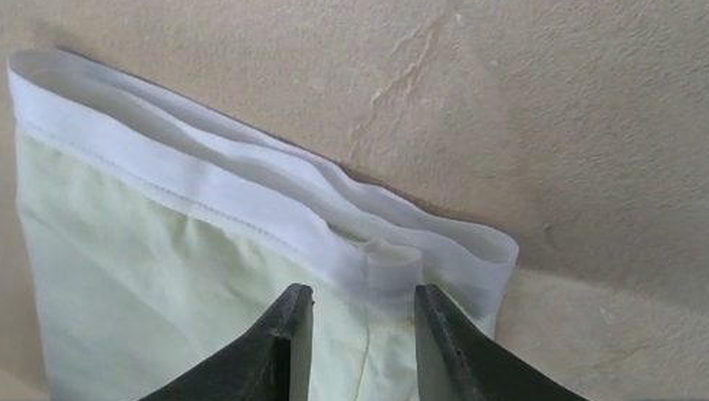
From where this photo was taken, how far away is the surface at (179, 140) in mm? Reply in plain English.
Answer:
The camera is 175 mm from the surface at (179, 140).
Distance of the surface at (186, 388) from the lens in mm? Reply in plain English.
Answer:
The depth is 84 mm.
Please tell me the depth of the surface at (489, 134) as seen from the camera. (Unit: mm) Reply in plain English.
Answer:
About 141 mm from the camera.
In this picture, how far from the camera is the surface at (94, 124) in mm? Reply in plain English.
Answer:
About 180 mm.
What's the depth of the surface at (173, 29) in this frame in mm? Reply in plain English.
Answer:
Somewhere near 163 mm.
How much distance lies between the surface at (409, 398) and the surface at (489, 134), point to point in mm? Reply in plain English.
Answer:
Somewhere around 82 mm.
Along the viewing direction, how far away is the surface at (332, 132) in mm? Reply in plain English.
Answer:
Depth: 158 mm.
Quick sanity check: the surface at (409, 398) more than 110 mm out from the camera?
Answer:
Yes.
